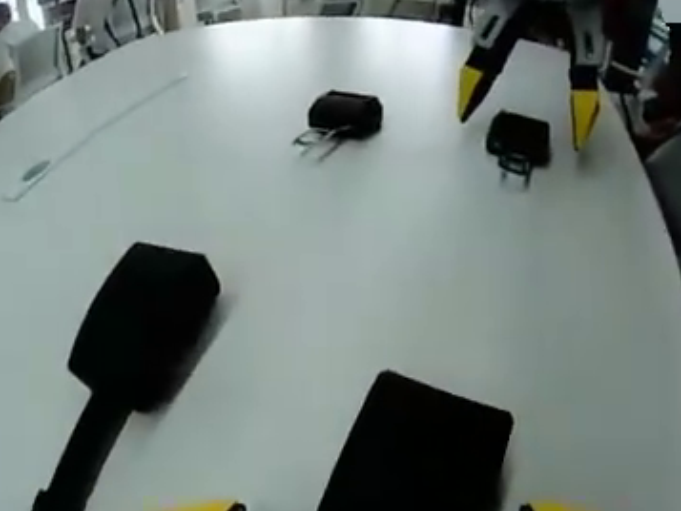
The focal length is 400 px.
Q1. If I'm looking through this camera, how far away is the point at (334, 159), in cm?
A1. Depth: 29.1 centimetres.

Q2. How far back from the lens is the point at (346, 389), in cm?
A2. Roughly 15.6 centimetres.

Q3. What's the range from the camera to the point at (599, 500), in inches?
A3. I'd say 4.3 inches.

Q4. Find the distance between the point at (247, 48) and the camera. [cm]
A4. About 60.7 centimetres.

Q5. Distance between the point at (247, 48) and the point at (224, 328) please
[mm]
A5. roughly 582 millimetres

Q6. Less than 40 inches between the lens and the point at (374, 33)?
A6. yes

